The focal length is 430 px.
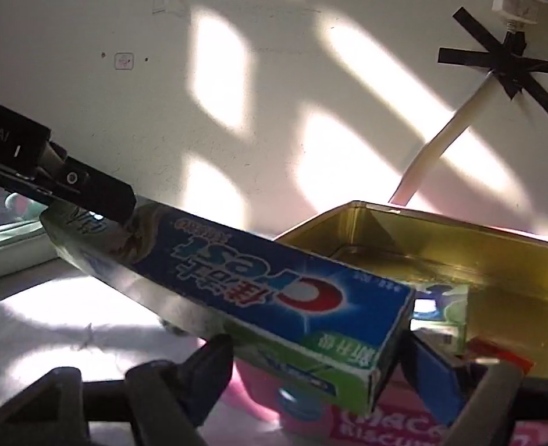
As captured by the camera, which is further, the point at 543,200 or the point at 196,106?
the point at 196,106

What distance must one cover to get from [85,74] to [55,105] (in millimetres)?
76

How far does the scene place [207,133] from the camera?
0.564 meters

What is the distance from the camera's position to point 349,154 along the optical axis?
0.526m

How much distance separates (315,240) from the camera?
0.427m

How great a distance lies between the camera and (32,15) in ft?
1.912

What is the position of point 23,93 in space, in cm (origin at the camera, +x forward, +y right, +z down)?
(62.5, -41.7, -21.3)

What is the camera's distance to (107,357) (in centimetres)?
29.6

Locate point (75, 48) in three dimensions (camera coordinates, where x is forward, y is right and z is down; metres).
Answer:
(0.580, -0.302, -0.259)

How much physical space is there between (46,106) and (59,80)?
0.163ft

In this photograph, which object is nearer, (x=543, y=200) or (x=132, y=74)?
(x=543, y=200)

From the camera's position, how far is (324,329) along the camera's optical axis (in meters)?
0.117

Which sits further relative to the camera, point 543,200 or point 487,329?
point 543,200

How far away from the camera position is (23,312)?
337mm

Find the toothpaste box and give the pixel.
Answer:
(253, 300)

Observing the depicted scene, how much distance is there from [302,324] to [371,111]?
0.429 meters

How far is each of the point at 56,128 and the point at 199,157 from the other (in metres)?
0.258

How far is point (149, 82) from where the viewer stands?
56.5cm
